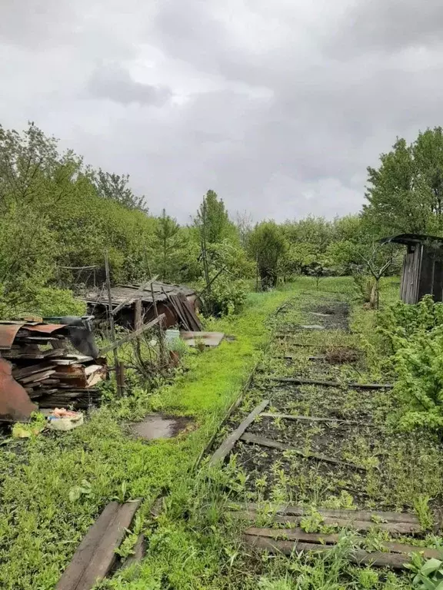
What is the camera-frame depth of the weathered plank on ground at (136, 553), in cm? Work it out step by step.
Edge pixels: (143, 534), (125, 567)
Physical size across the line of sight: about 31.2 cm
Apparent size = sqrt((143 - 125)^2 + (567 - 534)^2) = 38 px
Focal length: about 390 px
Distance = focal length * physical size / apparent size = 390 * 31.2 / 38 = 320.2 cm
